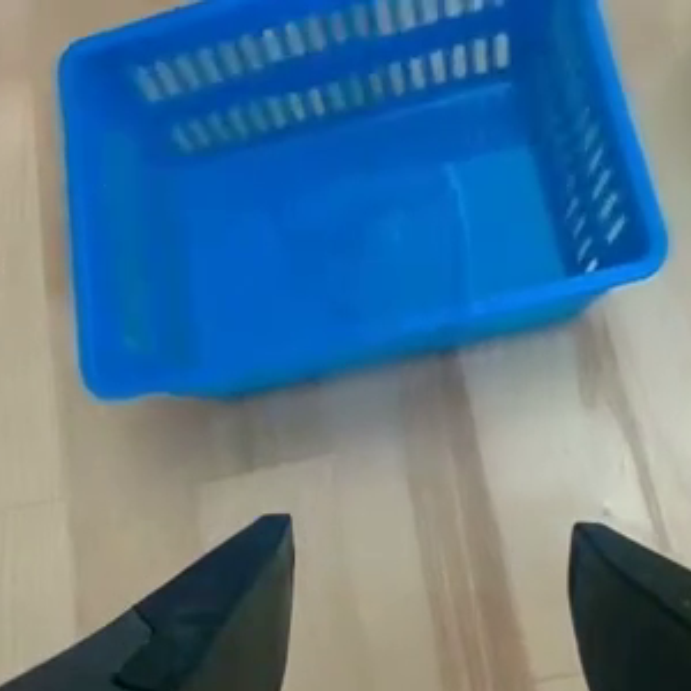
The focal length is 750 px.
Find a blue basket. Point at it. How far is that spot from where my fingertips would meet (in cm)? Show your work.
Where the fingertips would meet: at (438, 546), depth ≈ 10.9 cm
Blue basket: at (360, 196), depth ≈ 25.3 cm
Ahead = object depth - fingertip depth = 25.3 - 10.9 = 14.4 cm
Right of the fingertips ≈ -1.2 cm
Down from the fingertips ≈ -9.4 cm
Distance = sqrt(ahead^2 + right^2 + down^2) = sqrt(14.4^2 + (-1.2)^2 + (-9.4)^2) = 17.2 cm
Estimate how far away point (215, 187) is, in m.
0.26
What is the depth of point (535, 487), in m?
0.23
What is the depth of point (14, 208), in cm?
28.1
